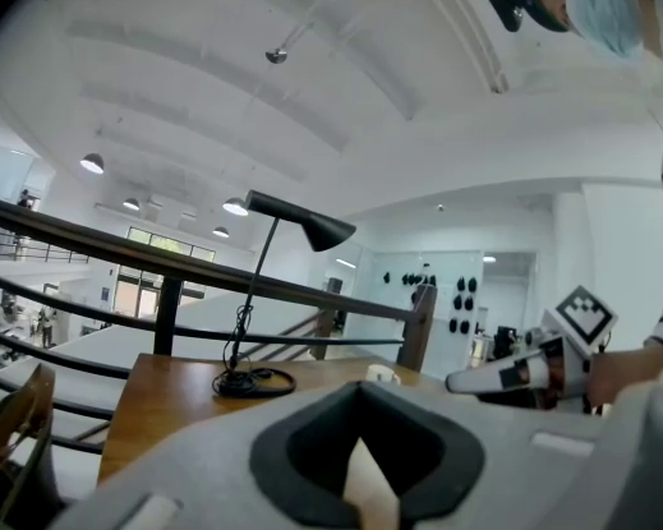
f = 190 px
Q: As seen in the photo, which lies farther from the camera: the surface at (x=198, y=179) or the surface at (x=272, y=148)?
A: surface at (x=198, y=179)
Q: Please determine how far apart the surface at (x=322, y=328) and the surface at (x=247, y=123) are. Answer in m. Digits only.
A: 4.31
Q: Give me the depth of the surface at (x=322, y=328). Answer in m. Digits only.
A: 2.89
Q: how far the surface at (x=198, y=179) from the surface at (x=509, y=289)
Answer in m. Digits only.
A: 9.26
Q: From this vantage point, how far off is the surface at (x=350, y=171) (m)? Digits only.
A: 3.52
